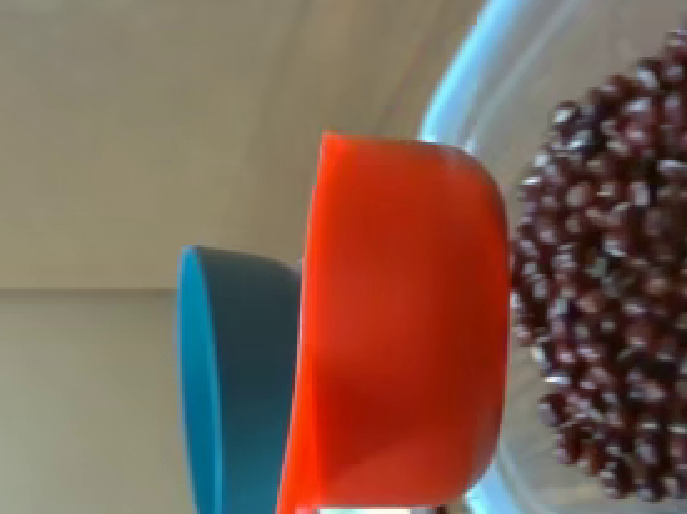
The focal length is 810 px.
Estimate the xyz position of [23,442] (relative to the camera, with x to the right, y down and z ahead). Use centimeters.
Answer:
(-44.3, 25.8, 109.2)

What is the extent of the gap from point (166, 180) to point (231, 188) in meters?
0.075

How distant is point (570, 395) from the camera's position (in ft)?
0.604

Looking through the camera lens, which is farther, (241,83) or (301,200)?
(241,83)

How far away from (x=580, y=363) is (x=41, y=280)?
1004 mm

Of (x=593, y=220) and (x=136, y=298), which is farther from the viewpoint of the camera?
(x=136, y=298)

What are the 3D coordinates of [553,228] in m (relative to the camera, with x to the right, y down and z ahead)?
(0.050, -0.007, 0.197)

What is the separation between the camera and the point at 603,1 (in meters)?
0.161

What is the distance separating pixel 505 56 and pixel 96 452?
1063mm

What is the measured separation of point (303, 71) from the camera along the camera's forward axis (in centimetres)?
60.6

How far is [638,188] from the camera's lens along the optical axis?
0.581ft

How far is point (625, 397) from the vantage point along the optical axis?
0.171 m

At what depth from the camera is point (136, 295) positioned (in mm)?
1193

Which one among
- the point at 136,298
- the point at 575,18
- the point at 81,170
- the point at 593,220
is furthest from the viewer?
the point at 136,298

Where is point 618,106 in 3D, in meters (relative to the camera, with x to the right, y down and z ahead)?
(0.060, -0.033, 0.184)

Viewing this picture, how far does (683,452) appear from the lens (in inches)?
6.24

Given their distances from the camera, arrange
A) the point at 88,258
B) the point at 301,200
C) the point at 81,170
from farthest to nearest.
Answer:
the point at 88,258
the point at 81,170
the point at 301,200

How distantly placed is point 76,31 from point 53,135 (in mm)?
158

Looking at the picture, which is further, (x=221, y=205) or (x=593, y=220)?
(x=221, y=205)

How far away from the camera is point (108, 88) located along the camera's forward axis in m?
0.685

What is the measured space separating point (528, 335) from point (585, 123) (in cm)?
5.1

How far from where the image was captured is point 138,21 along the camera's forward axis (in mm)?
610

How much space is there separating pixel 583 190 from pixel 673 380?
0.050 m
